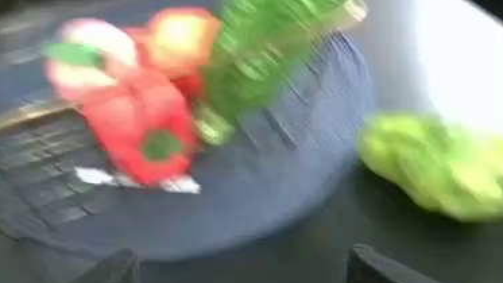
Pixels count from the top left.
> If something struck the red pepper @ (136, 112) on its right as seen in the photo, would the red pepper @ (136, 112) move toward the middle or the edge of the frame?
the edge
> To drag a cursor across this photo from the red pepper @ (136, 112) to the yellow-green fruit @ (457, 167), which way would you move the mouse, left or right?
right
